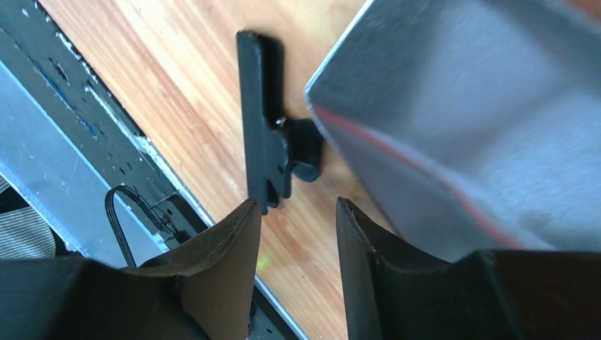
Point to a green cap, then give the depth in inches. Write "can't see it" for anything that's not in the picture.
can't see it
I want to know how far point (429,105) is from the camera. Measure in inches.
4.2 inches.
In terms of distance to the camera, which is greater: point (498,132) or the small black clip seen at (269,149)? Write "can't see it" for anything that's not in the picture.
The small black clip seen at (269,149).
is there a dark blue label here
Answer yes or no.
No.
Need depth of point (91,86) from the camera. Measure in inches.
9.0 inches.
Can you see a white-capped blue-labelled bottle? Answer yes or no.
No.
